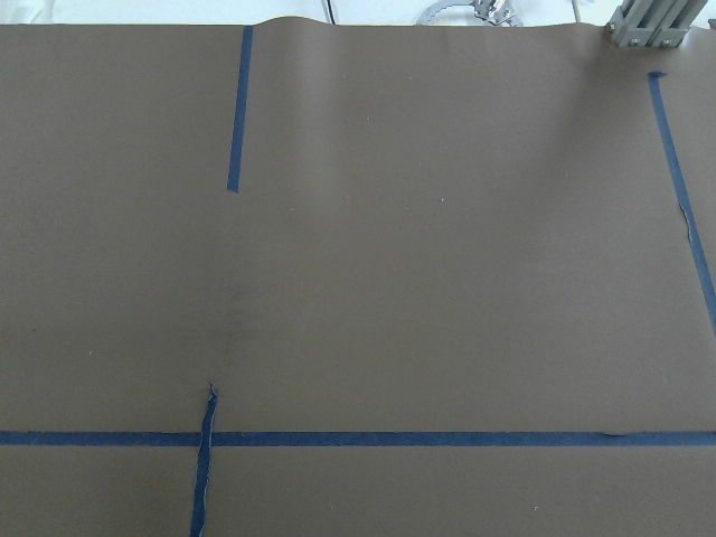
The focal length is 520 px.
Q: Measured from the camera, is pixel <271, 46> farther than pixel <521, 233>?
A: yes
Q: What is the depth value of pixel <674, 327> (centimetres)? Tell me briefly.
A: 41.7 cm from the camera.
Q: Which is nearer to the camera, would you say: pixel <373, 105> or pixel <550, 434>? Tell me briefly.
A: Pixel <550, 434> is closest.
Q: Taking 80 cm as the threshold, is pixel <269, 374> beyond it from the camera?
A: no
